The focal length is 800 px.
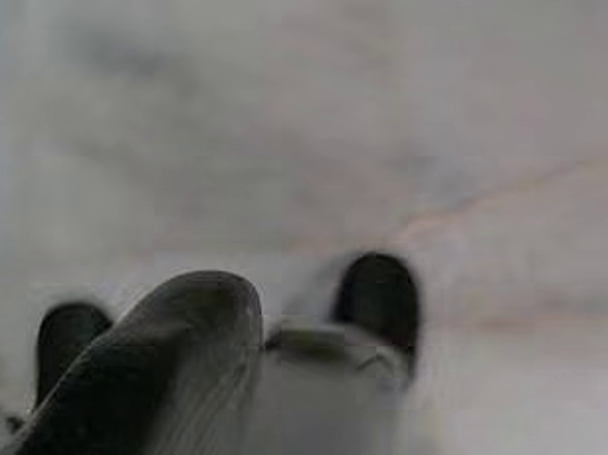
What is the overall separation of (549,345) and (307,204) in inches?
8.82

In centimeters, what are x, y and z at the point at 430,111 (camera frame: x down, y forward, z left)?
(-9.3, 62.9, -9.9)

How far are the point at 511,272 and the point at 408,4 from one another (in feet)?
0.75

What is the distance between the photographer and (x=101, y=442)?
66 mm

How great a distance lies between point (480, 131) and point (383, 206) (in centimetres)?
9.8

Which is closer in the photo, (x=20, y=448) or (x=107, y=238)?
(x=20, y=448)

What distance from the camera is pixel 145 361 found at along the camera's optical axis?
0.250ft

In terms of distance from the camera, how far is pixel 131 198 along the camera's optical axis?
2.240 feet

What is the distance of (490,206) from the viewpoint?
2.040 ft

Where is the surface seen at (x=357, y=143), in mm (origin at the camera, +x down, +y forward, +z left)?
(-68, 642, -42)

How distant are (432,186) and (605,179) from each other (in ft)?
0.45

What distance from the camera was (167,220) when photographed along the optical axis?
0.68 meters

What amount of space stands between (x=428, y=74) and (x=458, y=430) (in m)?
0.29

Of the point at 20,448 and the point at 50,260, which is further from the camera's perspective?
the point at 50,260

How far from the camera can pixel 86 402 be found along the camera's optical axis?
71 millimetres

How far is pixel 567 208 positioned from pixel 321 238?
0.20 meters

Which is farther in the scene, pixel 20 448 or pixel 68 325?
pixel 68 325

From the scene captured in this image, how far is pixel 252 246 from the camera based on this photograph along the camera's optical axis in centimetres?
66.2

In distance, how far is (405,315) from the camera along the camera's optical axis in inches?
23.96

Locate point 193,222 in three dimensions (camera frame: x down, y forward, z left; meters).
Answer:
(-0.004, 0.672, 0.091)

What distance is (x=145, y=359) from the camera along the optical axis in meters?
0.08
